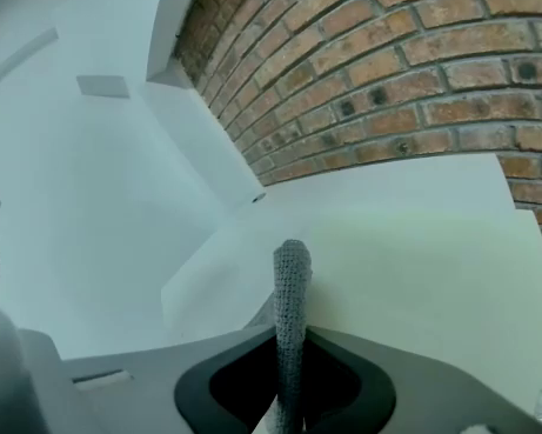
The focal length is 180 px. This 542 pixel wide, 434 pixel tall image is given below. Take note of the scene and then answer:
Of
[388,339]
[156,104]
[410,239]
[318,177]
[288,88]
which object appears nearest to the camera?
[388,339]

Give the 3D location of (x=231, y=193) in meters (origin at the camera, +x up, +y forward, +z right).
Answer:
(0.102, 0.763, -0.172)

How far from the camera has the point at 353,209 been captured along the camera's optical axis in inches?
12.54

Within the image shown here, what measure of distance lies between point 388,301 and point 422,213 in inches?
5.98

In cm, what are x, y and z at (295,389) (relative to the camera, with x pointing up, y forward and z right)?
(-9.1, 6.7, 1.0)

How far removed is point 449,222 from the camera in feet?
0.55

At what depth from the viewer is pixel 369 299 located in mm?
170

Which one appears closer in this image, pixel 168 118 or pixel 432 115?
pixel 432 115

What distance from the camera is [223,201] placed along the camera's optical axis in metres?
0.75

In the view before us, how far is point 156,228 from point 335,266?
2.140 feet

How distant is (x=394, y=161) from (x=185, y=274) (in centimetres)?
70.5

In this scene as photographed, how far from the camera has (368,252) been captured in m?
0.22

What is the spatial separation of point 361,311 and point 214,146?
76.5 centimetres

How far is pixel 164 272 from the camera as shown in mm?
620

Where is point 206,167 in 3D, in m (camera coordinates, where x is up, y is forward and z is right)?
(0.203, 0.711, -0.264)

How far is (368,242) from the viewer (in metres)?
0.24

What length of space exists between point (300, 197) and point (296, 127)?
0.20 meters

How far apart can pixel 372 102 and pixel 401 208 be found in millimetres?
242

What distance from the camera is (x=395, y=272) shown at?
175mm

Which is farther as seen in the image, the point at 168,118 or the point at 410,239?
the point at 168,118

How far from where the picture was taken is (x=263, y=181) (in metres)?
0.80

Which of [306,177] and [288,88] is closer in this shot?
[288,88]

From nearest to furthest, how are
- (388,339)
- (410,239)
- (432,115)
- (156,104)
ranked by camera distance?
1. (388,339)
2. (410,239)
3. (432,115)
4. (156,104)
